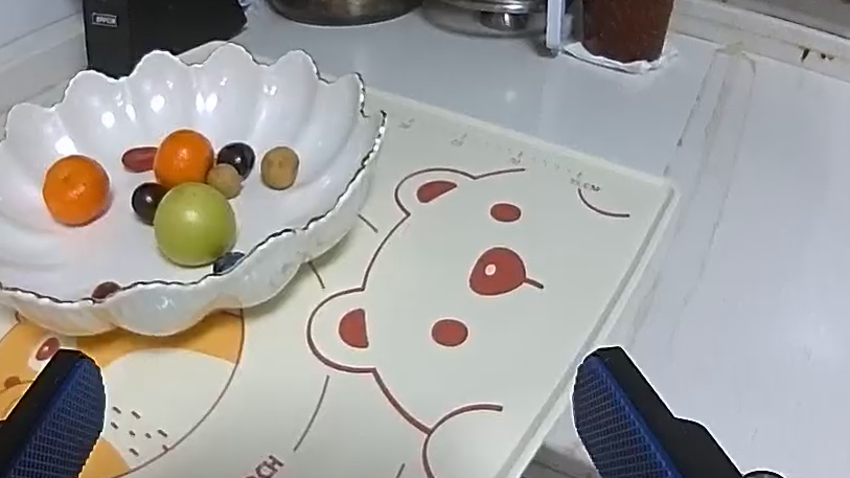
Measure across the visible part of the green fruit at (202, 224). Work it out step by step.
Real span ≈ 4.8 cm
Opposite edges: (154, 224), (235, 224)
Apparent span = 235 - 154 = 81 px
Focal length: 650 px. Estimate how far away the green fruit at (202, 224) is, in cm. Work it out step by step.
Depth = focal length * real span / apparent span = 650 * 4.8 / 81 = 38.5 cm
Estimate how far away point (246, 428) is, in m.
0.29
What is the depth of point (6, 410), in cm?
29.7
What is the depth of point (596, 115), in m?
0.52
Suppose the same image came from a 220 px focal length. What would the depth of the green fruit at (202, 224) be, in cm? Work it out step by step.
Depth = focal length * real span / apparent span = 220 * 4.8 / 81 = 13.0 cm
